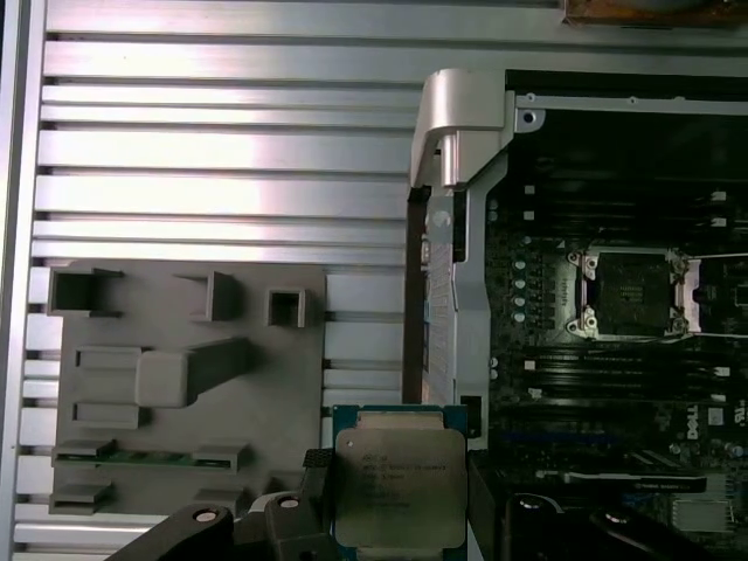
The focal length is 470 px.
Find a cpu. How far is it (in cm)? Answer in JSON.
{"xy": [397, 482], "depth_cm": 15.0}
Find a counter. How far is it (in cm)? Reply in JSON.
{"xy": [234, 152], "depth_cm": 39.8}
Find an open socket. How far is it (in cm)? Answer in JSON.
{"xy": [631, 286], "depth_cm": 36.5}
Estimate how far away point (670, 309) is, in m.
0.363
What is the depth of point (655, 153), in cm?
30.2
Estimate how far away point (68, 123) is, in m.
0.402
